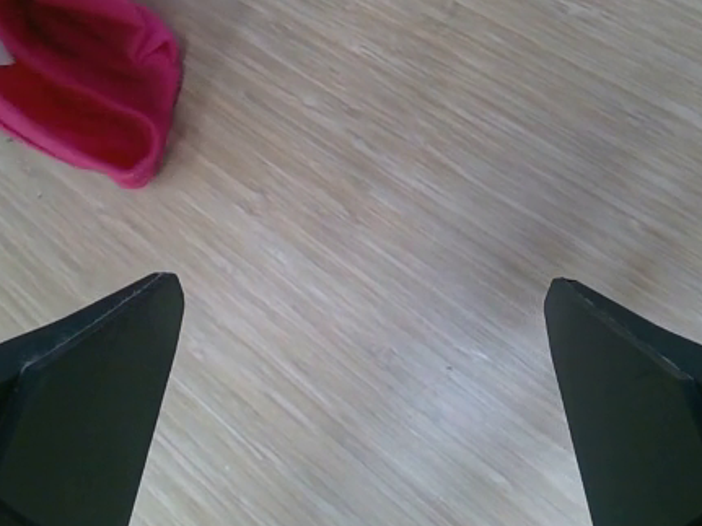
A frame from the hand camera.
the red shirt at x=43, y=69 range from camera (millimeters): 335
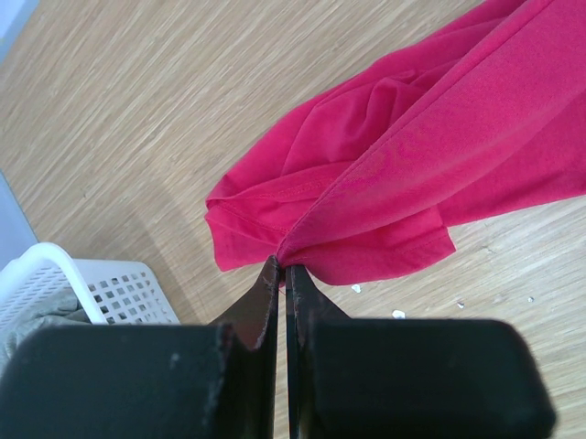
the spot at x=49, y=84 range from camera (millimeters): 404
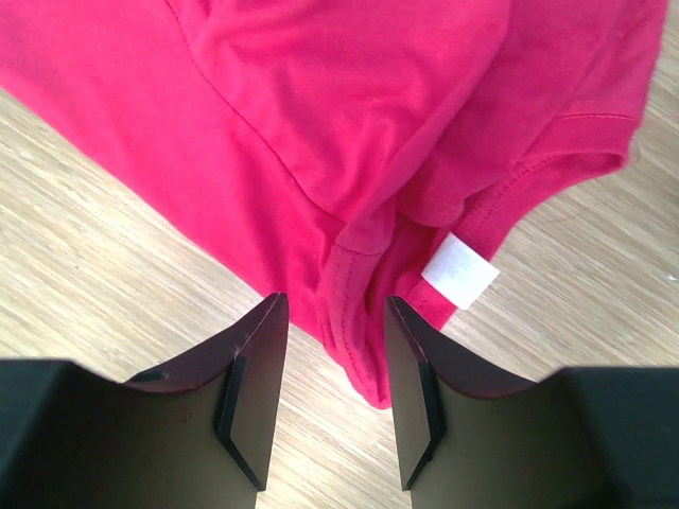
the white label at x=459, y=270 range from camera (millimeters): 194
